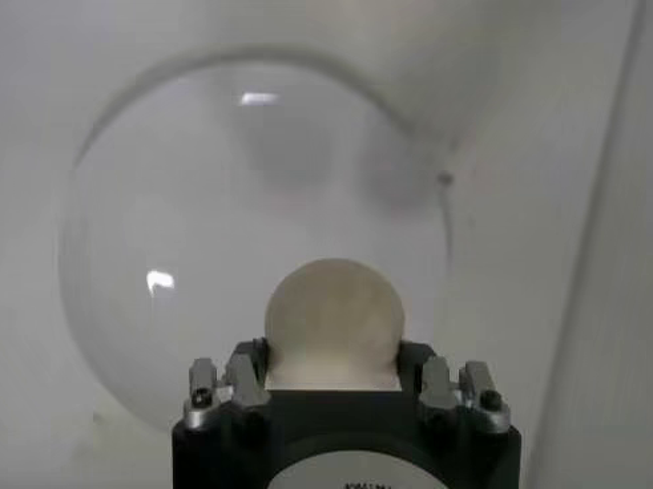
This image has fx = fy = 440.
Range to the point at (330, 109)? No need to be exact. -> 34 centimeters
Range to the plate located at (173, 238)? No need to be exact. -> 34 centimeters
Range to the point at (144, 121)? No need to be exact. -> 31 centimeters
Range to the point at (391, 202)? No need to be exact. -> 36 centimeters
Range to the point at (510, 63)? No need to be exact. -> 37 centimeters
